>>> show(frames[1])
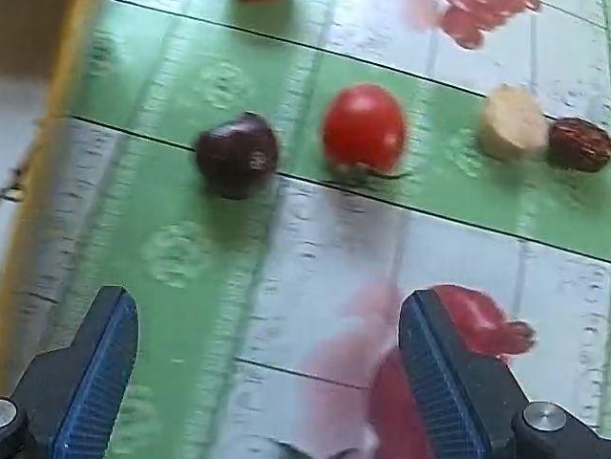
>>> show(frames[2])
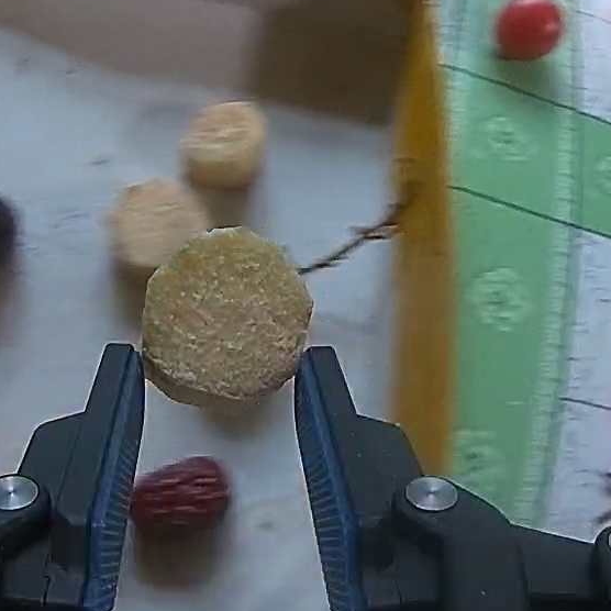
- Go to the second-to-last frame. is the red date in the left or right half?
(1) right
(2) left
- (1)
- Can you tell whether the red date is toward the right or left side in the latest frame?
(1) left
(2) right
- (1)
